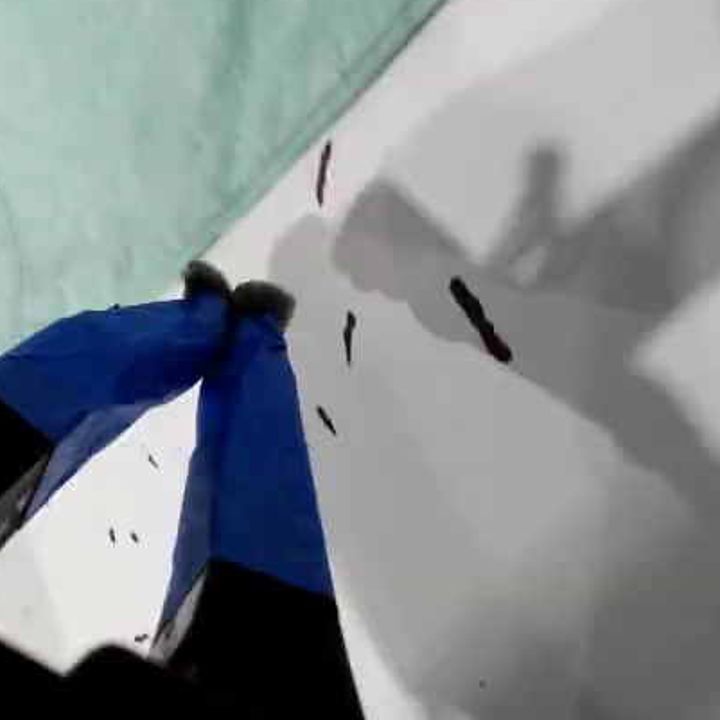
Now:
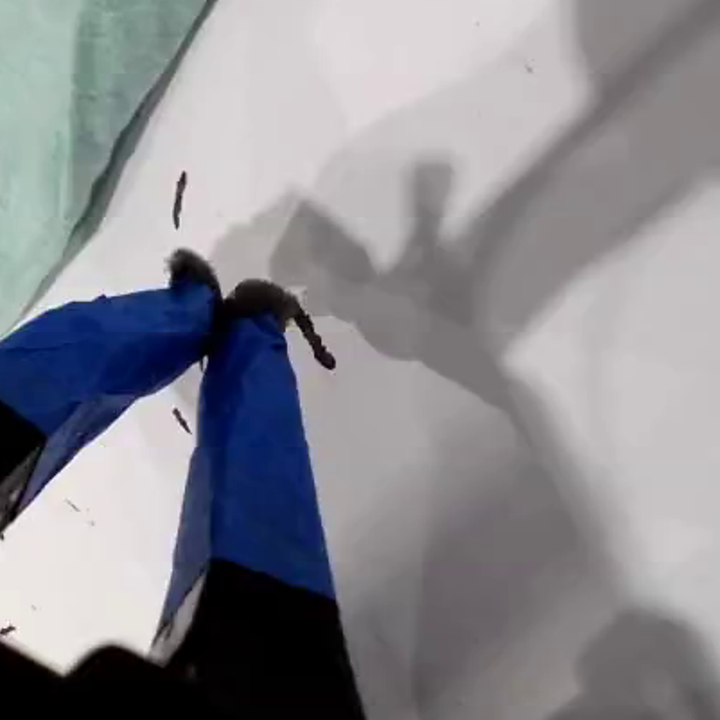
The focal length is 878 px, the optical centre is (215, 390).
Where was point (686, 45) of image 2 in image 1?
out of view
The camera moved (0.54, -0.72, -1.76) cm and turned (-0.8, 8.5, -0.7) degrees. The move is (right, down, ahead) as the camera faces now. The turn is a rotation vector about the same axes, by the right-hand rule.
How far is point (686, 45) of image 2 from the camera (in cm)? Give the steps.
Match in image 1: out of view, so can't triangulate
Estimated depth: about 13.9 cm
